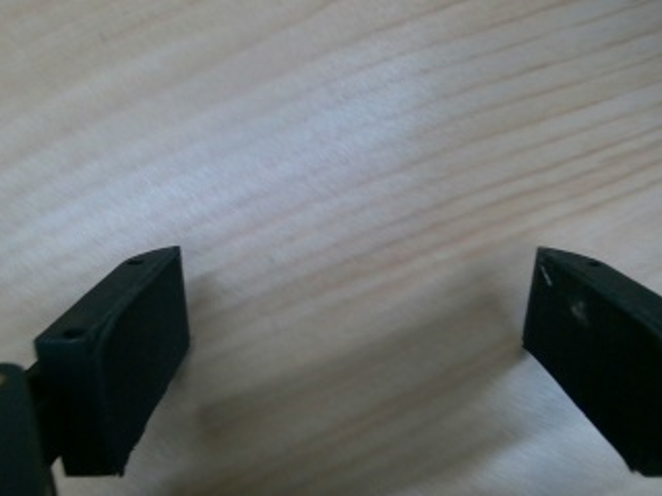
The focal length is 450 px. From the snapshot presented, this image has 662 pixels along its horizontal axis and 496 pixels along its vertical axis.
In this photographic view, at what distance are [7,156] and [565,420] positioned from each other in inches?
5.81

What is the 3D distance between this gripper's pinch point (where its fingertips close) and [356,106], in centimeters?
4.4

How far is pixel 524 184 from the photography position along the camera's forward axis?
4.51 inches

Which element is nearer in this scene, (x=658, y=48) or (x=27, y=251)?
(x=27, y=251)

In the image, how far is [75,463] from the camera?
0.065 meters

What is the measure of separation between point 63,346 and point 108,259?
0.049 m

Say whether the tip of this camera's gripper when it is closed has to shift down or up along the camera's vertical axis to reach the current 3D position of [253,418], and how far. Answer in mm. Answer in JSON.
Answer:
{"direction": "down", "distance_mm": 30}

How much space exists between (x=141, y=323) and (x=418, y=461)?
0.067m

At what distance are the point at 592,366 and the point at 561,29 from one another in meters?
0.095

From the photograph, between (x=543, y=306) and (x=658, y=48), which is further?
(x=658, y=48)

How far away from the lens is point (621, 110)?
0.121 meters

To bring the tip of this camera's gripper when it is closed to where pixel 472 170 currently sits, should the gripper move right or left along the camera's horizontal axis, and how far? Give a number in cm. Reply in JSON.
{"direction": "right", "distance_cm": 3.1}

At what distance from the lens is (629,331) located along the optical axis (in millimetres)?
68

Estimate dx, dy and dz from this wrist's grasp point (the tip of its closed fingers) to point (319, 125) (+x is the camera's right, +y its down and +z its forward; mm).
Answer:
(-8, -39, 1)

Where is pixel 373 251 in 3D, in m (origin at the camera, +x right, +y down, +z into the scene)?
(0.010, 0.001, 0.109)

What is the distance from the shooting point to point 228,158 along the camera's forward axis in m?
0.111

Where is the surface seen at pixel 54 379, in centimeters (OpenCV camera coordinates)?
(-3.9, 1.8, 6.1)

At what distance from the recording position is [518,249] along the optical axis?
111 mm

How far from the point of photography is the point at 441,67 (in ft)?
0.394

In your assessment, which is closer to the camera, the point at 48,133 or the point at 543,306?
the point at 543,306

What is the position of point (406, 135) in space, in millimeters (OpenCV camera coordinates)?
(19, -29, 115)

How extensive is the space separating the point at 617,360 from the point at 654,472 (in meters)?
0.016

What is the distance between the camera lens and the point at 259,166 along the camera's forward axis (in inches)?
4.38

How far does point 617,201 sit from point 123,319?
11.6cm

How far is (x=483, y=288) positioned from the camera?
10.8 centimetres
